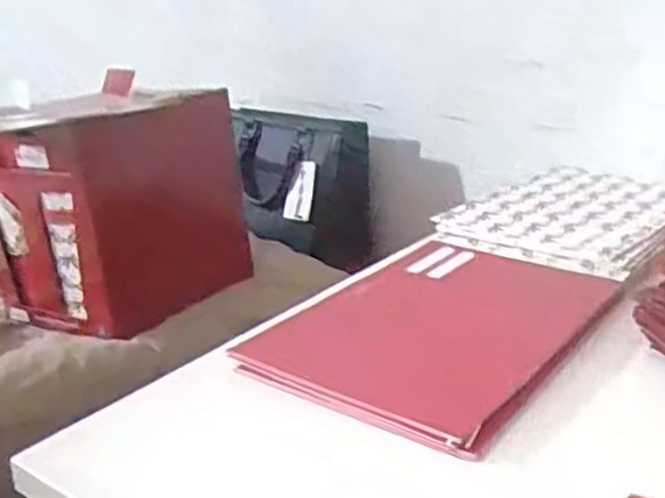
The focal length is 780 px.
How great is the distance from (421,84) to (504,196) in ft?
1.140

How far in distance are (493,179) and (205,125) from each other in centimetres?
40.4

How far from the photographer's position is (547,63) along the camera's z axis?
0.945 metres

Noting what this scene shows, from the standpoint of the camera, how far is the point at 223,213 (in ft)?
3.110

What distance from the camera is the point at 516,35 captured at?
0.970 meters

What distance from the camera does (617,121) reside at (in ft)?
3.009

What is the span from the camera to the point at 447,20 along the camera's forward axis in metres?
1.041

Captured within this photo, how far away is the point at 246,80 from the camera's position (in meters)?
1.213

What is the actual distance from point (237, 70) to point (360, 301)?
71.4cm

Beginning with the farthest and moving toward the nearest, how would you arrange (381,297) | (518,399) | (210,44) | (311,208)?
(210,44) > (311,208) > (381,297) > (518,399)

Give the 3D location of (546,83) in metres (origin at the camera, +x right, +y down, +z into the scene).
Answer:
(0.261, -0.202, 0.959)

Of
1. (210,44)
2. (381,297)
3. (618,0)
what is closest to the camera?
(381,297)

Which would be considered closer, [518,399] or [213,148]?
[518,399]

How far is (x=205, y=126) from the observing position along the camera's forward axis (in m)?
0.896

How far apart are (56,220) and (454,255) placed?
0.414 m

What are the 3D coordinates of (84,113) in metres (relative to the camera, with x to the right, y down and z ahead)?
(-0.243, -0.133, 0.762)

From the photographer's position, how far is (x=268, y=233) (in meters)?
1.040

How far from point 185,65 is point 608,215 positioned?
785 millimetres

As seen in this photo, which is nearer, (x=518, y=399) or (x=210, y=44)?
(x=518, y=399)

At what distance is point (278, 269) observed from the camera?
1043mm

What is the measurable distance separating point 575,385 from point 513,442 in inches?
3.24

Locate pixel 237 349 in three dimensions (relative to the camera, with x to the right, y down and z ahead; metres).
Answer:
(-0.066, 0.070, 0.538)

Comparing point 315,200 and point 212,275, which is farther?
point 315,200
